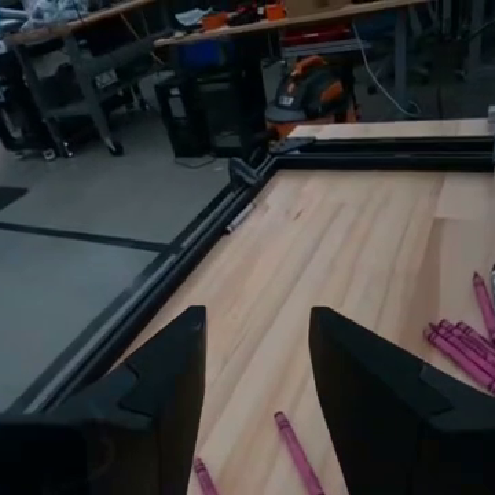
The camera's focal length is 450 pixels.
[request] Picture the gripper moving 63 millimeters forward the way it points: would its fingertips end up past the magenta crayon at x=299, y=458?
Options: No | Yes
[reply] No
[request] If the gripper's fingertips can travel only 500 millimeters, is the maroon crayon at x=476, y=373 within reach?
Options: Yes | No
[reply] Yes
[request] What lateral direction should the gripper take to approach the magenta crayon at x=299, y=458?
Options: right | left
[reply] right
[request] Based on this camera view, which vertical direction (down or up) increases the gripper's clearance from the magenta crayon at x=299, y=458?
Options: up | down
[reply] up
